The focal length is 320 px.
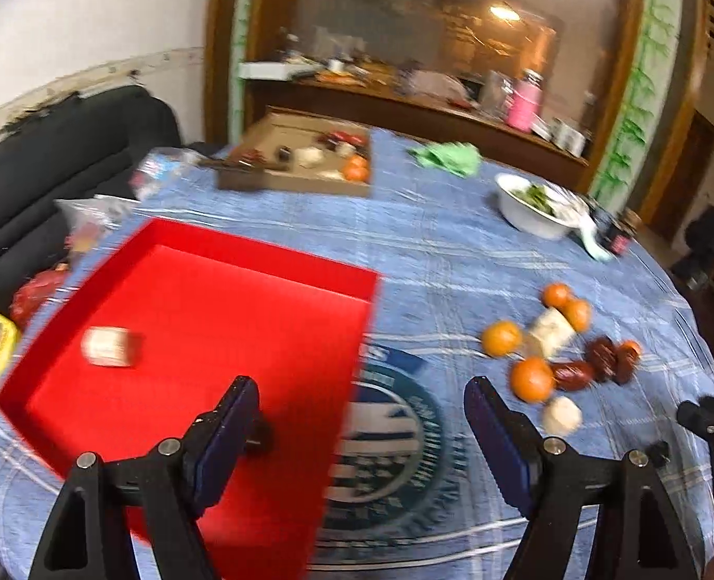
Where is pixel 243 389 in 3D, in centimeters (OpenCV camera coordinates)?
(-3.8, 3.3, 9.9)

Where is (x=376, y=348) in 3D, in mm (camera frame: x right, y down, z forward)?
(15, 44, 242)

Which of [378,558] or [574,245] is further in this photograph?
[574,245]

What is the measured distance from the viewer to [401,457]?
17.7 centimetres

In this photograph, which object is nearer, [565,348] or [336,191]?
[565,348]

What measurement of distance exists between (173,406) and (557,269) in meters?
0.429

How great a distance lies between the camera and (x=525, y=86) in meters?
0.655

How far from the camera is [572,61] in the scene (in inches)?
25.39

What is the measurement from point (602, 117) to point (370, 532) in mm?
1055

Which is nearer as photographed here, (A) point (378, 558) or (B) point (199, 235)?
(A) point (378, 558)

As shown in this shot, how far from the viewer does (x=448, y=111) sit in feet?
2.530

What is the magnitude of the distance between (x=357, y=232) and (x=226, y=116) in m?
1.297

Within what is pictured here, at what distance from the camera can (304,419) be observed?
18.7 centimetres

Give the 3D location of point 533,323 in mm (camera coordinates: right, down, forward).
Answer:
(176, 33, 283)

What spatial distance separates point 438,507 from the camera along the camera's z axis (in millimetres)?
153

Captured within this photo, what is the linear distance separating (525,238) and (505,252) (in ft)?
0.175

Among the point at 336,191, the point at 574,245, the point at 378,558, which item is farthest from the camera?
the point at 574,245

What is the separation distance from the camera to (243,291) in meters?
0.258

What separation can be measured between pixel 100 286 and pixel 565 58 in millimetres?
1235

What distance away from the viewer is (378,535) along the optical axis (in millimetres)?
138

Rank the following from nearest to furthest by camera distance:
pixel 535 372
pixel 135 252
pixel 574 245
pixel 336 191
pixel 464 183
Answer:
pixel 535 372, pixel 135 252, pixel 336 191, pixel 574 245, pixel 464 183

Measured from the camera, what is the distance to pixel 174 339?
21.0 centimetres

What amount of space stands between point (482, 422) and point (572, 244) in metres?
0.480
